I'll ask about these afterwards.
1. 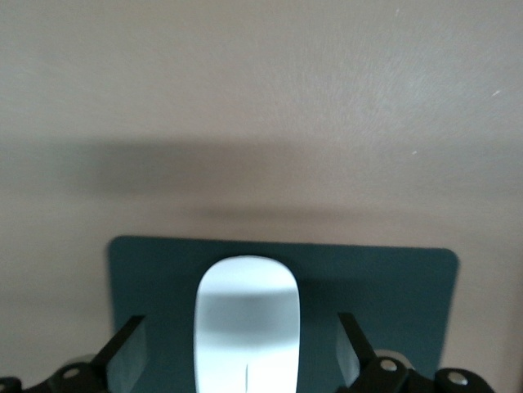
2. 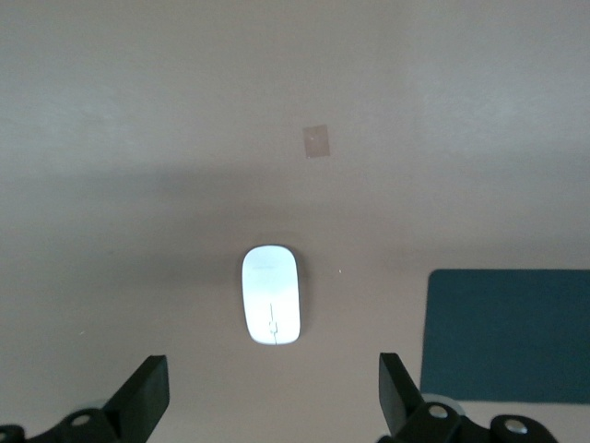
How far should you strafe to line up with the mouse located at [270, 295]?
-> Left 0.7 inches
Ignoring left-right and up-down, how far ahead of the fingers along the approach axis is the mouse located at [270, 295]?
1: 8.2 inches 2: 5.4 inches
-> 1
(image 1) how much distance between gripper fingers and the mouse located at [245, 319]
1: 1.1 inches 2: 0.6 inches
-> 2
